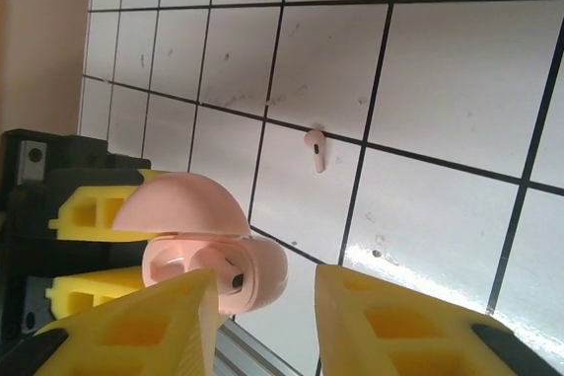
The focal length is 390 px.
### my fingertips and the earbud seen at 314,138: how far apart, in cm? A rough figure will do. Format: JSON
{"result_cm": 22}

